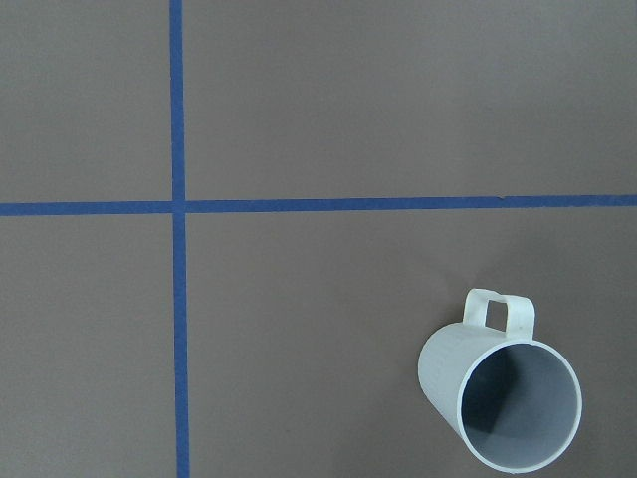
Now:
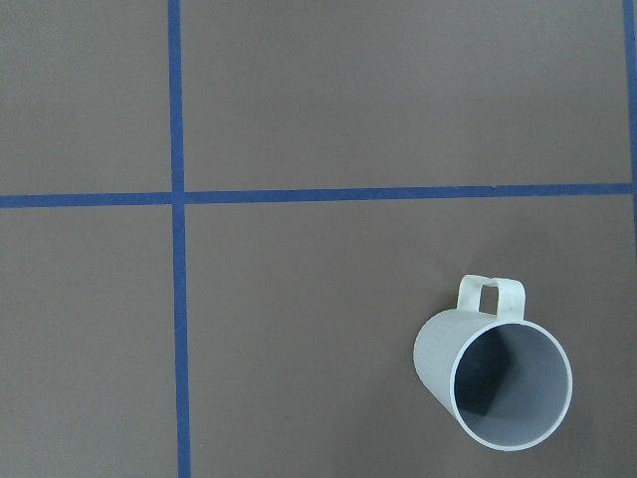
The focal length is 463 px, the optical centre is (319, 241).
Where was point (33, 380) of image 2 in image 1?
[29, 392]
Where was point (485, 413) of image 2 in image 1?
[490, 431]
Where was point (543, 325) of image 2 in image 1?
[552, 343]
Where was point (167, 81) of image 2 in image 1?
[168, 86]
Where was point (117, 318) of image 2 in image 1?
[116, 329]
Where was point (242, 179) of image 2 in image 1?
[244, 188]
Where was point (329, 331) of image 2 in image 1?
[332, 344]
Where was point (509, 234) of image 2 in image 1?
[516, 246]
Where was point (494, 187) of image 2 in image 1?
[502, 198]
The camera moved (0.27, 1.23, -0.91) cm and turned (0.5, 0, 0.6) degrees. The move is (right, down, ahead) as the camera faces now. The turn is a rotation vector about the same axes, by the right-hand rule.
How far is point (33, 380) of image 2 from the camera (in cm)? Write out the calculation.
In image 1: (29, 392)
Lens distortion: small
Without the rotation = (29, 392) rotated by (-0.5, 0, -0.6) degrees = (30, 400)
Shift in y = 400 − 380 = 20 px
Pixels from centre = 400 − 241 = 159 px
Depth = (focal length × move down − pixels from centre × move ahead) ÷ shift = (463 × 1.23 − 159 × (-0.91)) ÷ 20 = (569.49 − (-144.69)) ÷ 20 = 714.18 ÷ 20 = 35.7 cm
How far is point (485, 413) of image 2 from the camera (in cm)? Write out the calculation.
In image 1: (490, 431)
Lens distortion: small
Without the rotation = (490, 431) rotated by (-0.5, 0, -0.6) degrees = (493, 434)
Shift in y = 434 − 413 = 21 px
Pixels from centre = 434 − 241 = 193 px
Depth = (focal length × move down − pixels from centre × move ahead) ÷ shift = (463 × 1.23 − 193 × (-0.91)) ÷ 21 = (569.49 − (-175.63)) ÷ 21 = 745.12 ÷ 21 = 35.5 cm
